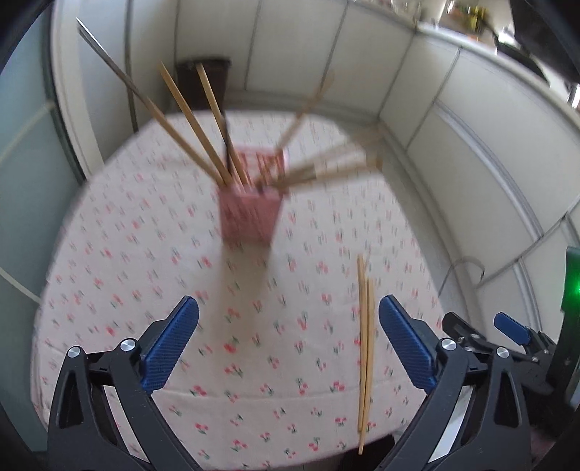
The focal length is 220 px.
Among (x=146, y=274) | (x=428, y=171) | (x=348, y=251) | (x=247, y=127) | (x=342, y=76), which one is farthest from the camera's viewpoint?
(x=342, y=76)

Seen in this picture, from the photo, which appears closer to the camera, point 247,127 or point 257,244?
point 257,244

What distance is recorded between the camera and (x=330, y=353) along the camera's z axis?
23.2cm

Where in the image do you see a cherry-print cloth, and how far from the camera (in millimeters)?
(145,272), 237 millimeters

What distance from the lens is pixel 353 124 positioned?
3.881ft

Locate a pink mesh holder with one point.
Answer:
[250, 217]

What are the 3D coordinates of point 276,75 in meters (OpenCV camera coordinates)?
(-0.070, -0.841, 0.948)

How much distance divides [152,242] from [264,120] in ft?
1.23

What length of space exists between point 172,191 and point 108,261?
0.15m

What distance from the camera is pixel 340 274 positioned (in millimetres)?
296

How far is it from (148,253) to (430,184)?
100.3 cm

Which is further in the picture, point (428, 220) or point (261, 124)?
point (428, 220)

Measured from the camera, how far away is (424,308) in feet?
0.95

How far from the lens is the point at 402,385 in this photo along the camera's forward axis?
217mm

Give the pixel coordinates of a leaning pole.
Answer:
(108,62)

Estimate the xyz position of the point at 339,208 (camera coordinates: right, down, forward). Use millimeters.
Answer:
(82, -47, 366)

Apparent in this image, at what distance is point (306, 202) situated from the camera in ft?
1.17

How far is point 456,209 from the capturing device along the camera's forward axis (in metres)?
0.67

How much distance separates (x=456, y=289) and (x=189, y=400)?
0.88 metres

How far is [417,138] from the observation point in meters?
0.86
